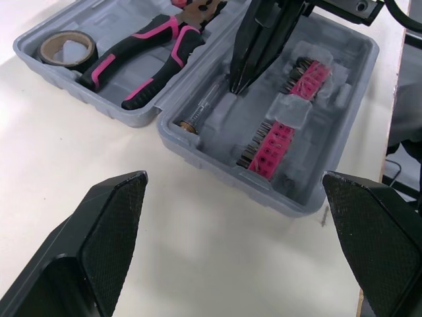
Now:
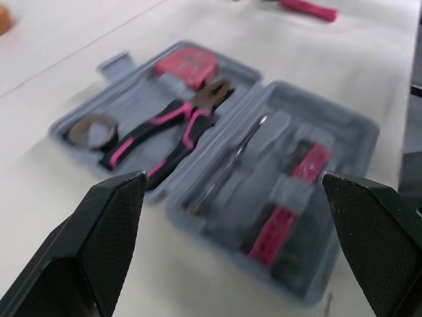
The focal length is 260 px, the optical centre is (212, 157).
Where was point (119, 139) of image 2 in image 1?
[98, 55]
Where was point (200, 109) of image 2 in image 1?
[188, 25]
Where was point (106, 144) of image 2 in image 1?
[84, 61]
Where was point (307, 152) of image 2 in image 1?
[305, 70]
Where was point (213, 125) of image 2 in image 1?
[204, 42]
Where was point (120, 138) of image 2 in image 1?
[100, 55]
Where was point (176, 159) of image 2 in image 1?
[165, 76]
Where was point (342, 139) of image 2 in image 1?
[341, 58]
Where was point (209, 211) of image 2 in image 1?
[203, 128]
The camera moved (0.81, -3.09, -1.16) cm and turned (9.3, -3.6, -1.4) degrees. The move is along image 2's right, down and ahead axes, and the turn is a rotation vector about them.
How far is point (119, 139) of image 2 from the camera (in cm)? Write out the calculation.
Match in image 1: (98, 55)
Lens distortion: small
Without the rotation = (98, 55) rotated by (-9.3, 3.6, 1.4) degrees = (124, 101)
Parallax in y = 101 - 139 = -38 px
Pixels from centre = 101 - 157 = -56 px
Depth = (focal length * move down - pixels from centre * move ahead) / parallax = (260 * (-3.09) - (-56) * (-1.16)) / (-38) = (-803.4 - 64.96) / (-38) = -868.36 / (-38) = 22.9 cm
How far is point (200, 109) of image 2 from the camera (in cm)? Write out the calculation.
Match in image 1: (188, 25)
Lens distortion: small
Without the rotation = (188, 25) rotated by (-9.3, 3.6, 1.4) degrees = (208, 74)
Parallax in y = 74 - 109 = -35 px
Pixels from centre = 74 - 157 = -83 px
Depth = (focal length * move down - pixels from centre * move ahead) / parallax = (260 * (-3.09) - (-83) * (-1.16)) / (-35) = (-803.4 - 96.28) / (-35) = -899.68 / (-35) = 25.7 cm
